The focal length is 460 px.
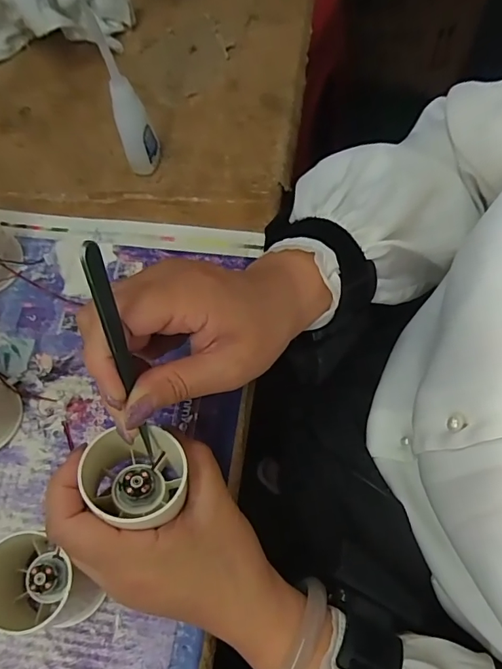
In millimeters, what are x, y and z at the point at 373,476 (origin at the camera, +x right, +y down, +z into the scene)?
(87, 102, 310)

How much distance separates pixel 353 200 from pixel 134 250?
0.539 feet

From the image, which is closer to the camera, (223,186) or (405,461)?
(405,461)

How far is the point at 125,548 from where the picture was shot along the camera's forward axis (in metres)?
0.20

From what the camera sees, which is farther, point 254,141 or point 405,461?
point 254,141

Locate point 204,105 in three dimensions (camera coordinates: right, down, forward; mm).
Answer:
(-38, -185, 419)

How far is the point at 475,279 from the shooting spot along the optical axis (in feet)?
0.76

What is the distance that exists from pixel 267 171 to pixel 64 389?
0.738ft

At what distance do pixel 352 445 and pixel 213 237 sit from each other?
0.609 feet

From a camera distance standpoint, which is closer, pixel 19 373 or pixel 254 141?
pixel 19 373

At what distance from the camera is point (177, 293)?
20.5cm

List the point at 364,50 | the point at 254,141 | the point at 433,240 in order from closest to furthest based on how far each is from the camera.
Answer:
the point at 433,240 < the point at 254,141 < the point at 364,50

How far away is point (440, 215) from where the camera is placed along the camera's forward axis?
1.016ft

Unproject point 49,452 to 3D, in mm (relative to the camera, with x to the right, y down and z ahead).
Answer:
(-134, 80, 297)

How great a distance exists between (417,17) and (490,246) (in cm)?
128.5

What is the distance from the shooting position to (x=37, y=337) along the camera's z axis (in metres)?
0.34

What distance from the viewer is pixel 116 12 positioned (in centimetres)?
44.9

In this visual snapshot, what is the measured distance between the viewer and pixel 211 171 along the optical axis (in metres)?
0.39

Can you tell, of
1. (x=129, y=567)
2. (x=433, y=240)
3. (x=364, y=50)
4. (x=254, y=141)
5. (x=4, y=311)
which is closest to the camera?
(x=129, y=567)

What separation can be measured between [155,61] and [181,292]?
0.32m

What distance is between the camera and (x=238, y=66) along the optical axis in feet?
1.41

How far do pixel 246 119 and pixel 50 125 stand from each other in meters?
0.17

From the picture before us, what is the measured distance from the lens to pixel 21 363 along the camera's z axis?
0.33 metres
